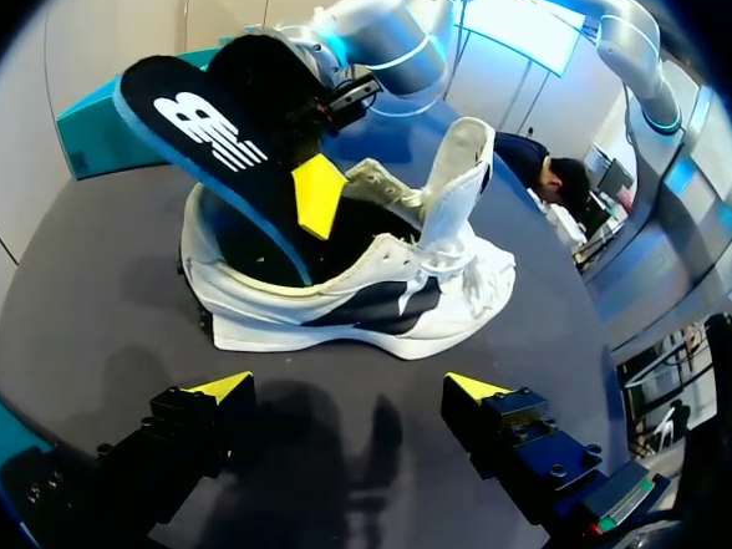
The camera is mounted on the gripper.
i need the depth for the spot at x=484, y=103
Somewhere near 67.3 inches.

How far away does the spot at x=387, y=269 sit from the point where this was shot?
That's 5.8 inches.

Give me the depth of the spot at x=420, y=484.
About 6.1 inches from the camera.

Which has the larger depth value, the spot at x=407, y=113 or the spot at x=157, y=318?
It would be the spot at x=407, y=113.

Which of the spot at x=553, y=217 and the spot at x=314, y=269 is at the greater distance from the camera?
The spot at x=553, y=217, I'd say.

How much distance lies between the spot at x=484, y=103 and the spot at x=387, y=269, point to point?
Best guess: 92.2 inches.

